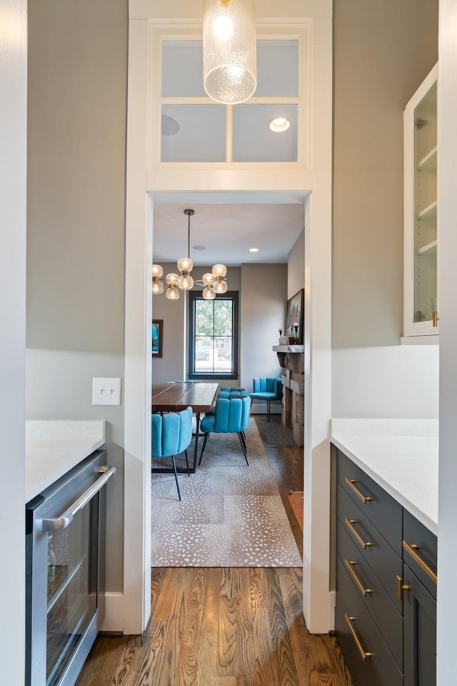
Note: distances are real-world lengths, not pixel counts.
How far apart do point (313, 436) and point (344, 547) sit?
463mm

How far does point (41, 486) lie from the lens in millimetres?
1001

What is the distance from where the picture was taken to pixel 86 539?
1.35 meters

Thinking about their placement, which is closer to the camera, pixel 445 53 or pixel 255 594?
pixel 445 53

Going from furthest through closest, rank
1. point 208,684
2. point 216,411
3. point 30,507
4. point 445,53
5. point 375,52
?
point 216,411 > point 375,52 > point 208,684 > point 30,507 > point 445,53

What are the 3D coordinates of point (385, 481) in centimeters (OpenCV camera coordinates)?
(48, 42, 102)

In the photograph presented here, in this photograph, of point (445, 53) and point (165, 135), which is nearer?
point (445, 53)

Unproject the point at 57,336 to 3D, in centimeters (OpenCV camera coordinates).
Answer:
(-79, -3, 156)

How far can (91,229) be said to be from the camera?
1.56 m

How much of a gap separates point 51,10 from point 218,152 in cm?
99

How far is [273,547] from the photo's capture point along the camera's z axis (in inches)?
87.6

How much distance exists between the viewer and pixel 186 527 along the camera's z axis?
244 cm

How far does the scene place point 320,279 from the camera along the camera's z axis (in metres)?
1.56

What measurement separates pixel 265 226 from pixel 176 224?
1.23 metres

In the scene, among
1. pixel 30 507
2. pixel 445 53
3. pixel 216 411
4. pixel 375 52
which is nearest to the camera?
pixel 445 53

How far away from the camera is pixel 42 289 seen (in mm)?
1557

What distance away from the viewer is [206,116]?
161 cm

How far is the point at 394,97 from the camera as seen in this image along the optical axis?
5.12 feet

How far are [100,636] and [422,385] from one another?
185 cm

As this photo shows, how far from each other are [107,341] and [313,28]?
1.71 metres

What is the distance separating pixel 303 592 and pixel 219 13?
2291 mm

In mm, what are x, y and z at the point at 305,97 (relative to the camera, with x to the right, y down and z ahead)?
(359, -1137, 1568)

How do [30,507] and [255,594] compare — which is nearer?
[30,507]
